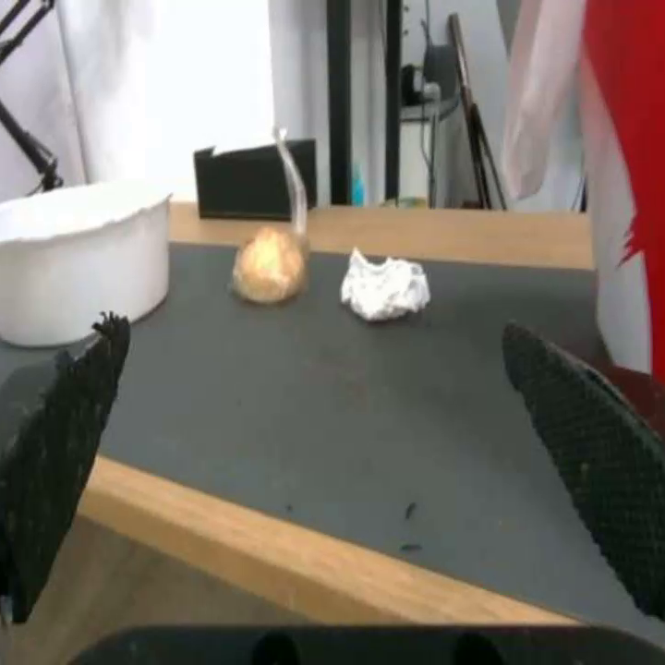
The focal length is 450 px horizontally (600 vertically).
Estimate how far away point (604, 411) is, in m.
0.086
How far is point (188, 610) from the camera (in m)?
1.112
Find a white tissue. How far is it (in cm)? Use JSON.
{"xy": [389, 289], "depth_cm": 43.7}
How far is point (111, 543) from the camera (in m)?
1.281
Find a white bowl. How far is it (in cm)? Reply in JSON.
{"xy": [59, 257], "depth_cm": 41.4}
